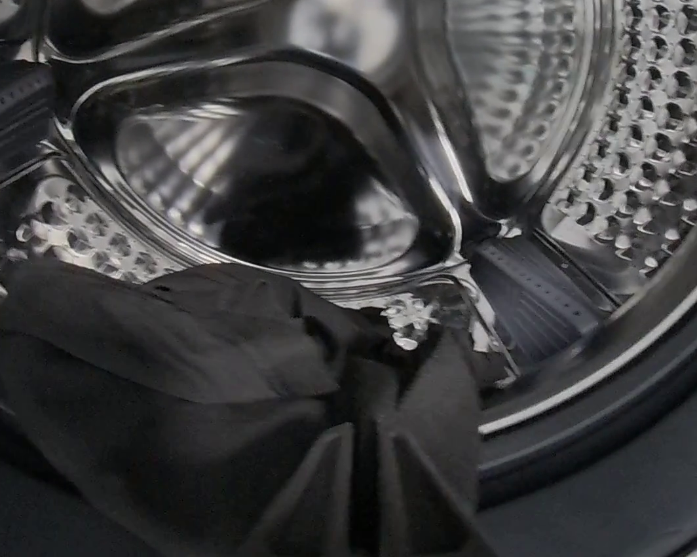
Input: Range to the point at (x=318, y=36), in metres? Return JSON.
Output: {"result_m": 0.198}
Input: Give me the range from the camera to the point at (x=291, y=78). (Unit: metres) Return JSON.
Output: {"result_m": 0.213}
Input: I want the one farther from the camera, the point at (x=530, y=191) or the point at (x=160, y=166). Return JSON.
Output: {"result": "point at (x=530, y=191)"}
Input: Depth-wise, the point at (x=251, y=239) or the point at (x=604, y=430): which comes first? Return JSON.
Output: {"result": "point at (x=604, y=430)"}
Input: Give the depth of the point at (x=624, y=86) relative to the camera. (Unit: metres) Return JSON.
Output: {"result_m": 0.218}
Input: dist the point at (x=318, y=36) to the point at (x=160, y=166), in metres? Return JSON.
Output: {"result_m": 0.171}
